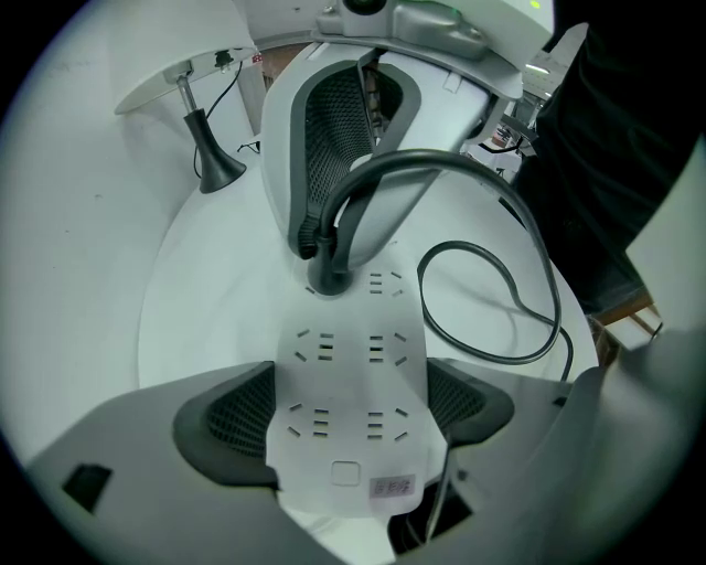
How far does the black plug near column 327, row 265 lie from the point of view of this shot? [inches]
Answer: 3.9 inches
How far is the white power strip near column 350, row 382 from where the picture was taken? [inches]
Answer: 3.4 inches
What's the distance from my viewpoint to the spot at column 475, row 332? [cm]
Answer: 12.7 centimeters
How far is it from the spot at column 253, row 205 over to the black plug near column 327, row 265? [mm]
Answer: 181 millimeters
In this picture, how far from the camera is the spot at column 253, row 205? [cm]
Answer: 19.6 centimeters
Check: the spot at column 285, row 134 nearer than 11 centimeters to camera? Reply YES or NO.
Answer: YES
